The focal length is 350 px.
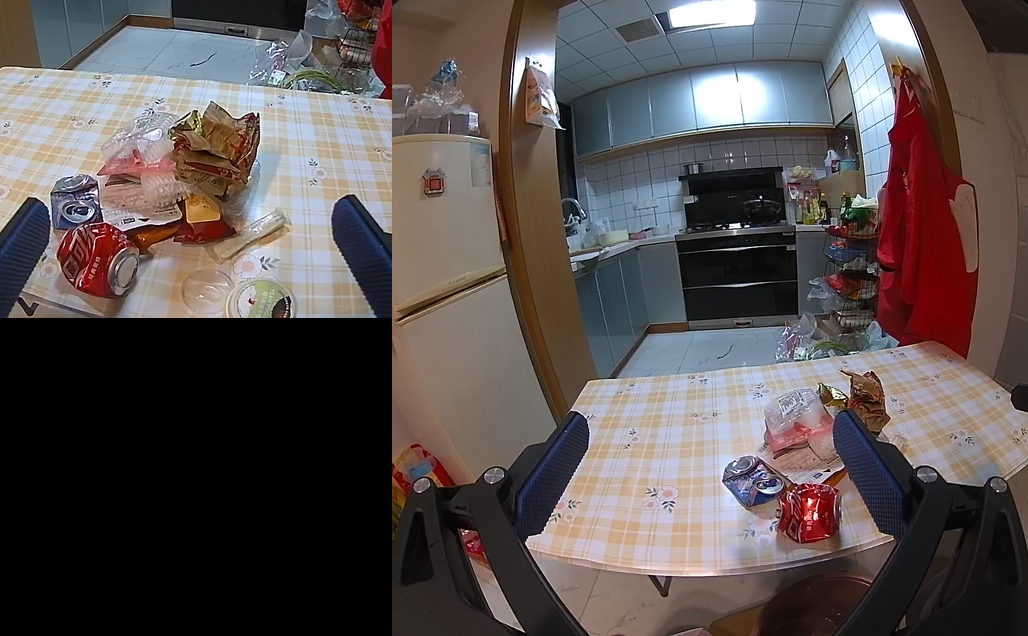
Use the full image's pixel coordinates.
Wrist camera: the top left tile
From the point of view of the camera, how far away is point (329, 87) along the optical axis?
4.783 feet

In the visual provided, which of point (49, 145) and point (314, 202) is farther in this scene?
point (49, 145)

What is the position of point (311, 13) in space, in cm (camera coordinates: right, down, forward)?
(56.9, -68.9, 154.0)

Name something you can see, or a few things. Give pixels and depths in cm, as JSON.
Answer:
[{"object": "red can", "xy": [96, 260], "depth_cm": 41.3}]

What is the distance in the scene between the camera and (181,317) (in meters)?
0.41

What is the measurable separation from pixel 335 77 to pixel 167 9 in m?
1.29

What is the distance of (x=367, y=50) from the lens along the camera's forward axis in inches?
58.20

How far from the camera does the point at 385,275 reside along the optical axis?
0.09m

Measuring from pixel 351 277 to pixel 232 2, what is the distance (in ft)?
6.68

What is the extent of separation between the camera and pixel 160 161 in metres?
0.50

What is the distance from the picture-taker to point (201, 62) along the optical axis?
6.420 feet

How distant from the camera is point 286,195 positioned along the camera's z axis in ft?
1.84

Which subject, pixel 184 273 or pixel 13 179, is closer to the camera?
pixel 184 273

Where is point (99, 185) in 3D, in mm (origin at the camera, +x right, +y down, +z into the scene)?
(-153, 45, 548)

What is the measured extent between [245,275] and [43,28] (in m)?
1.51

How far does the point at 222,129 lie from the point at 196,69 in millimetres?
1510

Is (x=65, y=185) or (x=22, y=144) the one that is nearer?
(x=65, y=185)

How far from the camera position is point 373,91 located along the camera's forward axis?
54.95 inches
